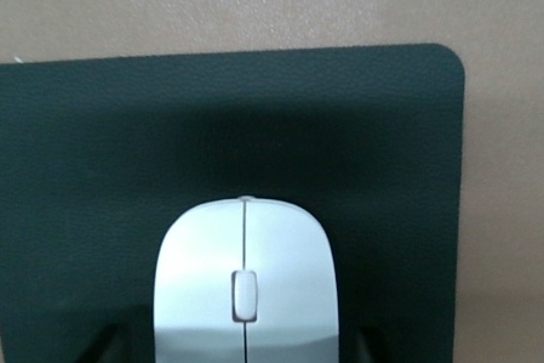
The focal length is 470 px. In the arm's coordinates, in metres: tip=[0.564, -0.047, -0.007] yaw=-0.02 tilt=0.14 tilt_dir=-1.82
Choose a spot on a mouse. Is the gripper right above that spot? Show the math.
Mouse: pixel (245, 302)
Where the gripper would land: (242, 343)
Offset right in the picture ≈ 0.003 m
Offset up in the picture ≈ 0.023 m
Picture right, in the arm's axes = (cos(yaw), sin(yaw)) = (cos(-0.02), sin(-0.02)) = (1.000, -0.020)
Picture up, in the arm's axes = (-sin(yaw), cos(yaw)) = (0.020, 1.000)
Move = offset right · picture right + offset up · picture up = 0.003 · (1.000, -0.020) + 0.023 · (0.020, 1.000) = (0.003, 0.023) m
Goal = tip + move = (0.564, -0.047) + (0.003, 0.023) = (0.567, -0.024) m
Length of the move = √(0.003² + 0.023²) = 0.023 m
Lined up (within 0.02 m)? 0.023 ≥ 0.02, so no
